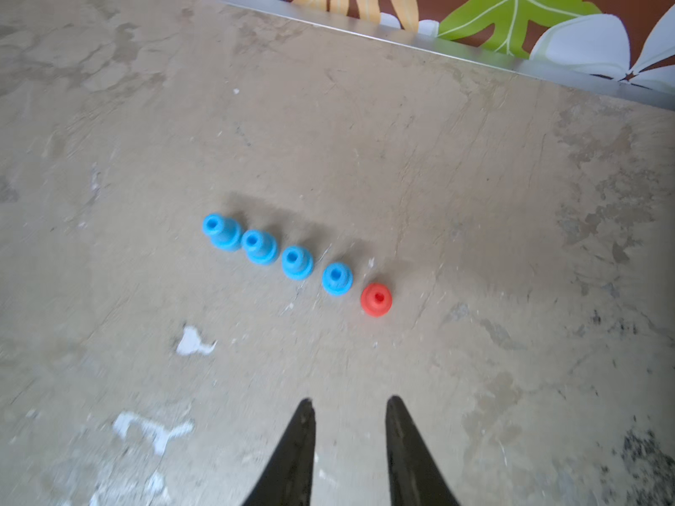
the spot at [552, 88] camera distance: 295 mm
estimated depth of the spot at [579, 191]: 270 mm
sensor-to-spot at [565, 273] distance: 253 mm
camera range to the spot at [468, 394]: 233 mm
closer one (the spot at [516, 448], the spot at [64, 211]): The spot at [516, 448]
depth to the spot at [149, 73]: 297 mm
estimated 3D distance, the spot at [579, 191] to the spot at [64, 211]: 484 mm
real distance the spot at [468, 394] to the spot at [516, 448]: 52 mm
